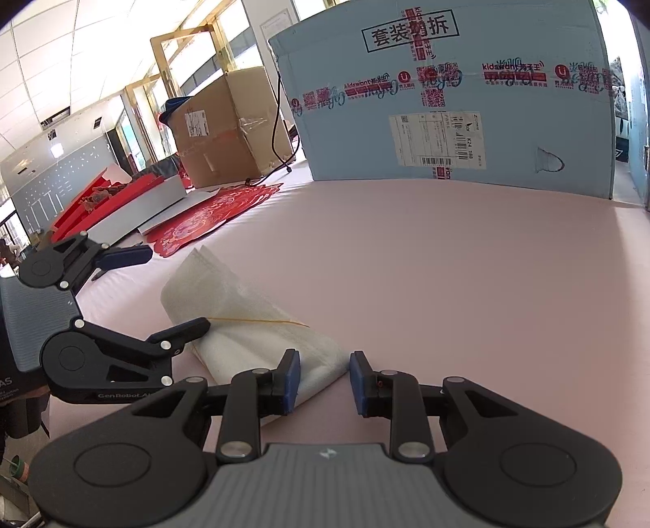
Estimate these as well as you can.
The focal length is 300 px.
The depth of the spot at 336,312 is 21.7 cm.
The spot at 490,258 has a depth from the camera of 21.4 cm.
Of the spot at 524,369 and the spot at 166,338, the one with the larger depth is the spot at 166,338.
The direct distance between the spot at 143,93 and the spot at 166,338 works out to 519.5 cm.
The spot at 205,388 lies at roughly 8.4 cm from the camera.
From the lens, the spot at 143,93 is about 336.2 cm away.
A string stretched from the spot at 564,181 to the spot at 524,369 would measure 26.7 cm.
The spot at 564,181 lies at roughly 25.4 cm from the camera.
